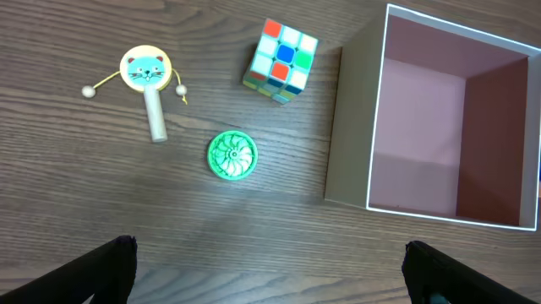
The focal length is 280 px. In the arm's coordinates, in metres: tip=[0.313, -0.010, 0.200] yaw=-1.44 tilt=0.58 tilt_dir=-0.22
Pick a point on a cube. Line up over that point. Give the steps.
Cube: pixel (276, 74)
Going straight down, the gripper lands at: (228, 199)
Error right in the image ≈ 0.040 m
Error up in the image ≈ 0.123 m
Image right, in the arm's axes = (cos(yaw), sin(yaw)) = (cos(-1.44), sin(-1.44)) = (0.130, -0.991)
Image up, in the arm's axes = (-sin(yaw), cos(yaw)) = (0.991, 0.130)
Move = error right × image right + error up × image up = 0.040 × (0.130, -0.991) + 0.123 × (0.991, 0.130) = (0.127, -0.024) m
New position = tip + move = (0.313, -0.010) + (0.127, -0.024) = (0.440, -0.034) m
Distance to move = √(0.127² + (-0.024)²) = 0.129 m
Lined up to begin with (within 0.02 m)? 0.129 ≥ 0.02, so no
